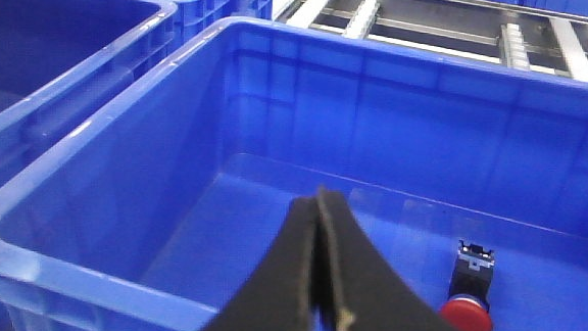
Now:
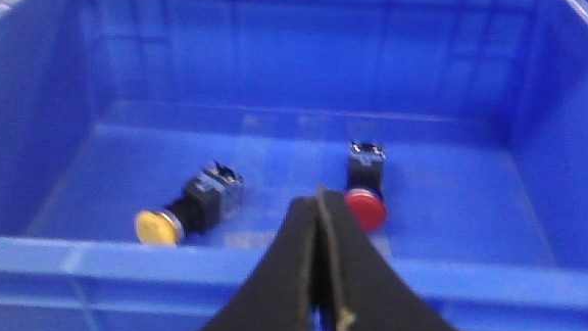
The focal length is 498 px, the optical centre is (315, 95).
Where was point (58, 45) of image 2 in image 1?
[204, 100]
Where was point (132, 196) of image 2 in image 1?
[242, 251]
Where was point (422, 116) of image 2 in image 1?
[532, 223]
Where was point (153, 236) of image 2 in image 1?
hidden
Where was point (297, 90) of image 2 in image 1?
[407, 173]
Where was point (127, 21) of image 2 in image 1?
[261, 84]
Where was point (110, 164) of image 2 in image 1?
[225, 215]
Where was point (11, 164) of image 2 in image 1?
[150, 206]
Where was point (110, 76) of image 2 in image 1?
[235, 129]
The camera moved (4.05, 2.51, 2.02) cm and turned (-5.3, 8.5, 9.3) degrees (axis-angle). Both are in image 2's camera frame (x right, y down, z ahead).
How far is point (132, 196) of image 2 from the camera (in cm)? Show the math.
Same point in image 1: (242, 251)
Lens distortion: small
Without the rotation = (242, 251) rotated by (5.3, -8.5, -9.3) degrees = (190, 221)
Parallax in x = 190 - 132 = 58 px
Pixels from centre = 190 - 315 = -125 px
Depth = (focal length × move right - pixels from centre × move ahead) / parallax = (498 × 4.05 - (-125) × 2.02) / 58 = (2016.9 - (-252.5)) / 58 = 2269.4 / 58 = 39.1 cm
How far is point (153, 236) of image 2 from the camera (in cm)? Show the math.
Same point in image 1: hidden, so can't triangulate
Estimated depth ≈ 33.8 cm
